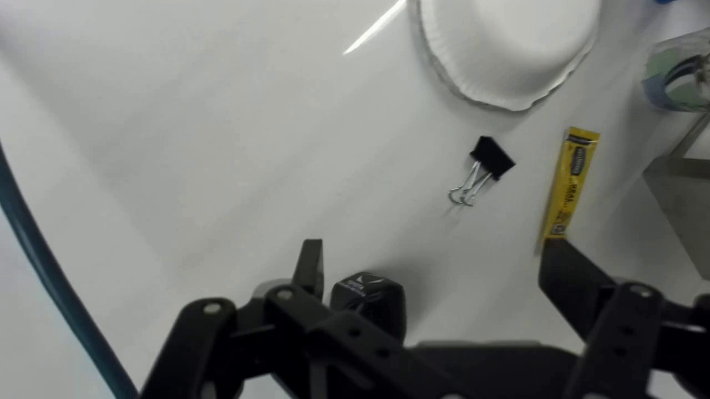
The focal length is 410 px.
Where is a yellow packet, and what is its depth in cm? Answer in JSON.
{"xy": [572, 182], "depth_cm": 35.4}
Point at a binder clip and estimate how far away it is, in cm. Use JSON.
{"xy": [492, 158], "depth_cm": 32.0}
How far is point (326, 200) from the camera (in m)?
0.292
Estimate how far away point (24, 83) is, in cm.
22.4
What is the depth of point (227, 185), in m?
0.268
